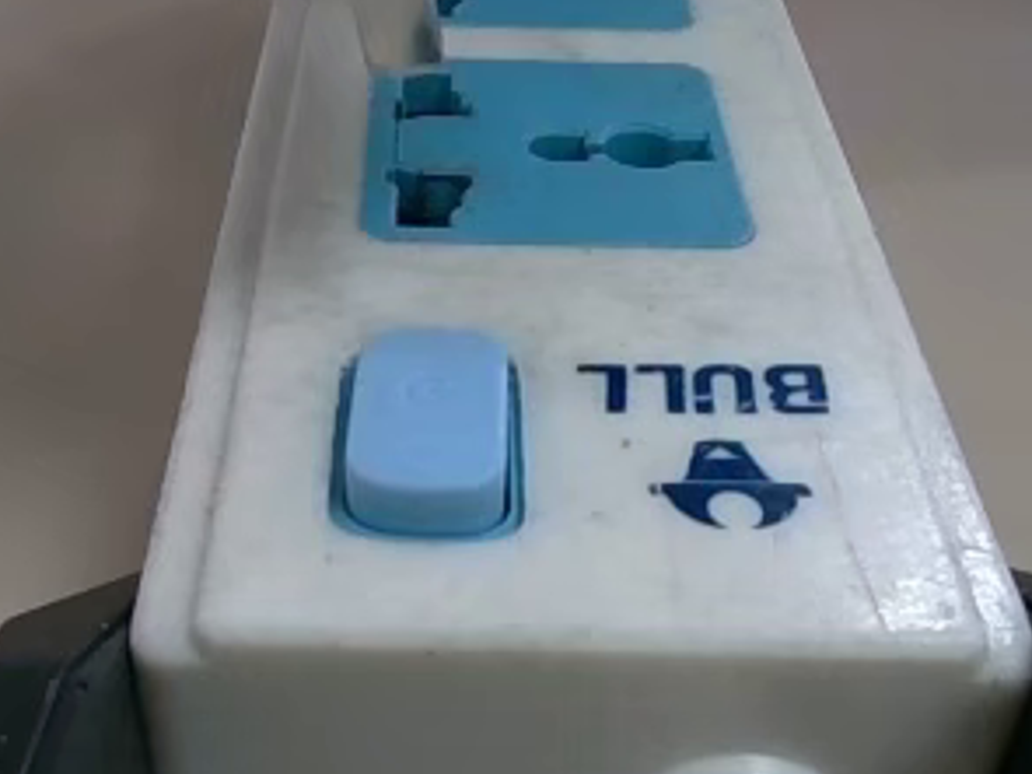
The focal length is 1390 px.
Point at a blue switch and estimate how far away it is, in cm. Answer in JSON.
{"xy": [428, 439], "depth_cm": 9.1}
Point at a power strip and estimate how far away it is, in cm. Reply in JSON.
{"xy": [575, 548], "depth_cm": 9.0}
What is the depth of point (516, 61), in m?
0.136
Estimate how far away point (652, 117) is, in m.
0.129
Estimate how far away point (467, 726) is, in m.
0.089
